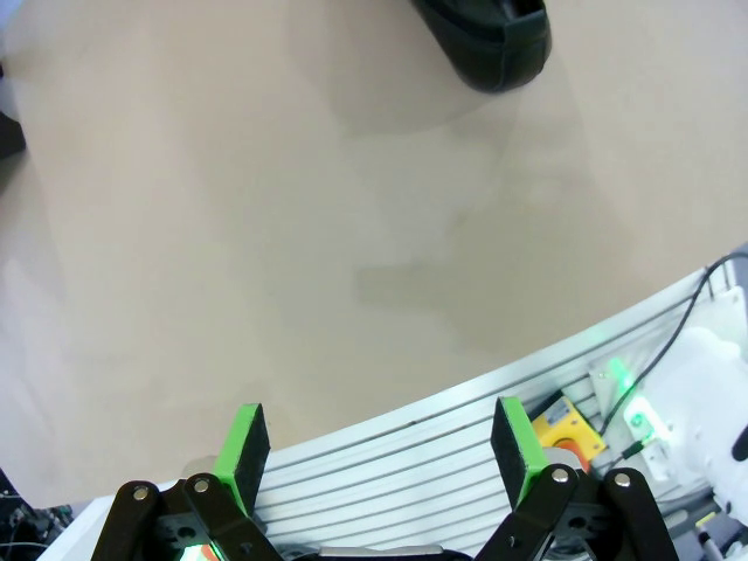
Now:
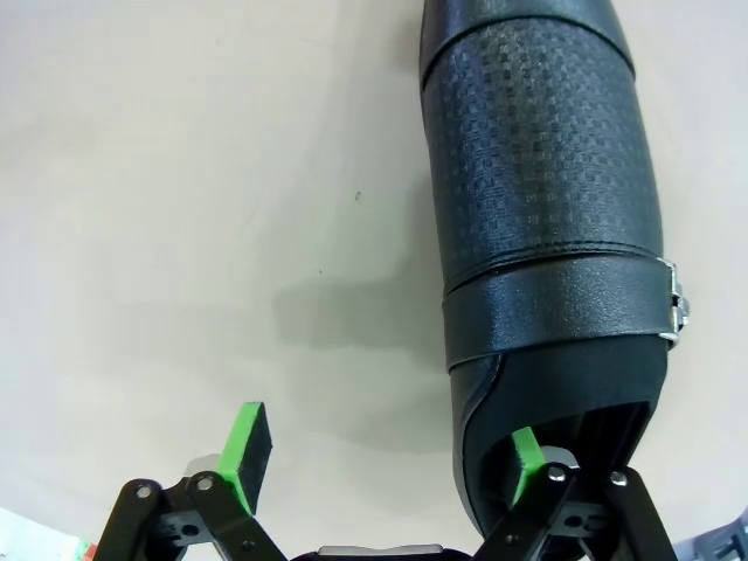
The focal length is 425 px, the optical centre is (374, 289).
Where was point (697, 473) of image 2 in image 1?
[715, 112]
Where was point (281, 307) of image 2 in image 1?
[307, 49]
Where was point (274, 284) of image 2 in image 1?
[299, 37]
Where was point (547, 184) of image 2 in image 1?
out of view
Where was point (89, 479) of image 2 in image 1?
[183, 341]
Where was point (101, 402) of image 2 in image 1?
[190, 213]
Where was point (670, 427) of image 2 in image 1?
[639, 55]
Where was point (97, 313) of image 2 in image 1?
[185, 125]
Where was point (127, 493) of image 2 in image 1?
on the gripper
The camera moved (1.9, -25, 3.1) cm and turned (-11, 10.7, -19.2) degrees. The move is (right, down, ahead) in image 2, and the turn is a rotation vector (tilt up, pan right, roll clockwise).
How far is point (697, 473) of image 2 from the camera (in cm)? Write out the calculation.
Same point in image 1: (715, 112)
Lens distortion: too large to triangulate
Estimated depth ~ 24.5 cm
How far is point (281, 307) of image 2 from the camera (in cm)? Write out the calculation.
Same point in image 1: (307, 49)
Lens distortion: too large to triangulate
Estimated depth ~ 20.0 cm
